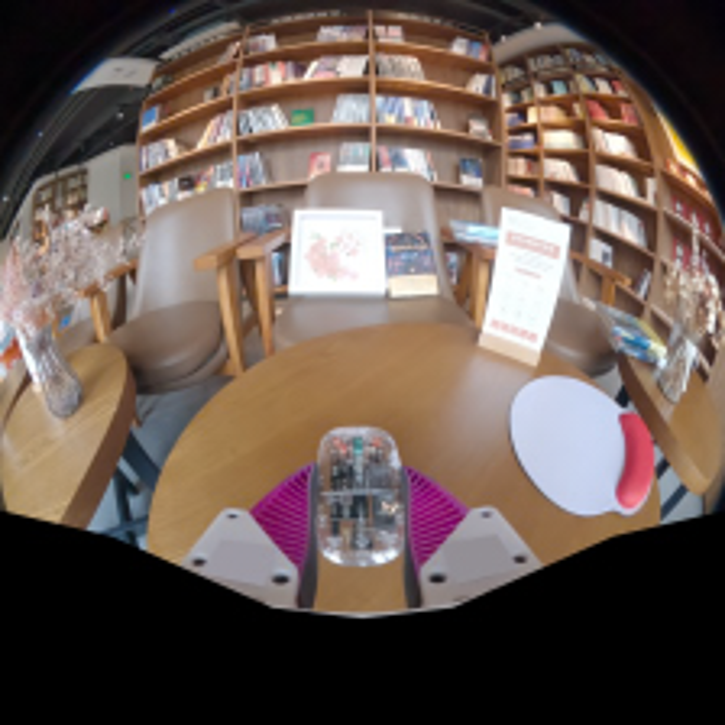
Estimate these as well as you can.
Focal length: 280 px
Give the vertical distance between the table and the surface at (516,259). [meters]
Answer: 0.151 m
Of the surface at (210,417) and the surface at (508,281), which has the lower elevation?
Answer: the surface at (210,417)
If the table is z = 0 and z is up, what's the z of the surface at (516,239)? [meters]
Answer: 0.180 m
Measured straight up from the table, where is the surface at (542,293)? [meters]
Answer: 0.113 m
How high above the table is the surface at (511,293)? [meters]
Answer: 0.097 m
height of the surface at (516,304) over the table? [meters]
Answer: 0.082 m
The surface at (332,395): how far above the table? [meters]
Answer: 0.000 m
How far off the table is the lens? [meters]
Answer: 0.225 m
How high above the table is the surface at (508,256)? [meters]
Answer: 0.151 m
